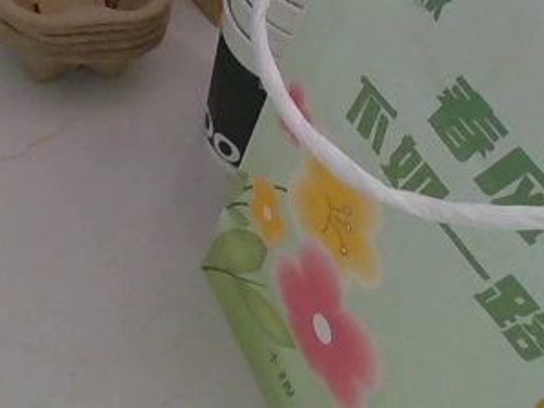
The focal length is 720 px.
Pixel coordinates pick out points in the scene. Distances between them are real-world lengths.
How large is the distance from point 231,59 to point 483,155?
0.19 m

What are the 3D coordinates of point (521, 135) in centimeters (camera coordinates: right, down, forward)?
(5.7, -1.6, 17.7)

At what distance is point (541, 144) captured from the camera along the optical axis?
173 millimetres

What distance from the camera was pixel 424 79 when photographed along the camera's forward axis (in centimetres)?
19.9

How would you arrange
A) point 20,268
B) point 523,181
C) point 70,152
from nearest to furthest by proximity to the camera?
point 523,181 → point 20,268 → point 70,152

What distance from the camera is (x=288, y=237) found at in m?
0.29

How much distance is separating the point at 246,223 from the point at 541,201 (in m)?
0.16

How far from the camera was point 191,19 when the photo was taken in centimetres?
48.8

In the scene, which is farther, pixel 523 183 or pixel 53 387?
pixel 53 387

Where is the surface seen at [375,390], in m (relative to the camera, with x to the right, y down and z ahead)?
(0.036, 0.066, 0.266)

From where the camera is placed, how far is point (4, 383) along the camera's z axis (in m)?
0.32

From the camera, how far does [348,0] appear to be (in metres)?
0.22

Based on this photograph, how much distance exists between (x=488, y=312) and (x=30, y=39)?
10.82 inches

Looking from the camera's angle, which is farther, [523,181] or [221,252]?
[221,252]

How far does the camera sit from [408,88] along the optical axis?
205 millimetres

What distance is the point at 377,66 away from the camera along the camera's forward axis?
215mm

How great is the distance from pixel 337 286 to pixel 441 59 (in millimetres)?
102

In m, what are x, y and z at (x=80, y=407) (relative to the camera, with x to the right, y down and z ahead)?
(-0.089, 0.094, 0.327)

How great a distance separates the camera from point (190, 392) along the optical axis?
1.140 ft

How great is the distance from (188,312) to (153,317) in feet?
0.06

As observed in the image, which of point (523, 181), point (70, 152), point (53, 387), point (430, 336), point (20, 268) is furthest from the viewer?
point (70, 152)

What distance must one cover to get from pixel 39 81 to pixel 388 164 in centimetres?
27.1

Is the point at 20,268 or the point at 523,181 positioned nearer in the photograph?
the point at 523,181
